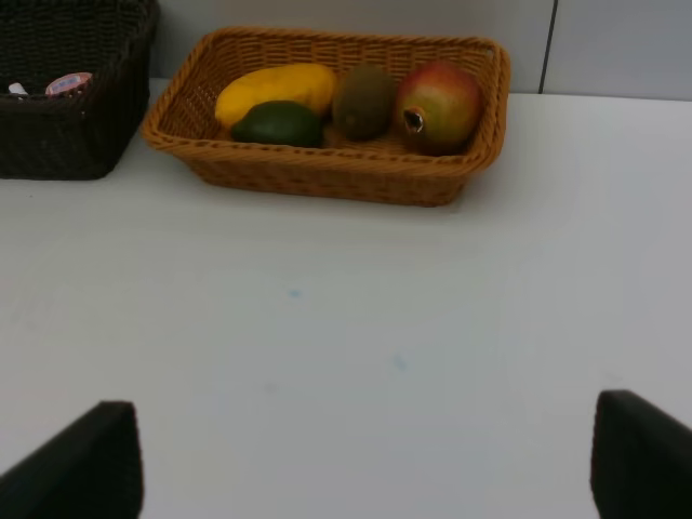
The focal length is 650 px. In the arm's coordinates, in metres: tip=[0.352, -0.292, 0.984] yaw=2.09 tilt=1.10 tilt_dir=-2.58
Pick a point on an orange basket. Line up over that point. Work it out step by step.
Orange basket: at (323, 180)
Spot straight below the gripper: below the picture
Error right in the picture ≈ -0.040 m
Error up in the picture ≈ 0.356 m
Picture right, in the arm's axes = (cos(yaw), sin(yaw)) = (cos(2.09), sin(2.09)) = (-0.496, 0.868)
Picture up, in the arm's axes = (-sin(yaw), cos(yaw)) = (-0.868, -0.496)
Move = error right × picture right + error up × picture up = -0.040 × (-0.496, 0.868) + 0.356 × (-0.868, -0.496) = (-0.289, -0.211) m
Target = tip + move = (0.352, -0.292) + (-0.289, -0.211) = (0.063, -0.503) m
Length of the move = √((-0.289)² + (-0.211)²) = 0.358 m
Lined up before moving (within 0.02 m)? 0.358 ≥ 0.02, so no
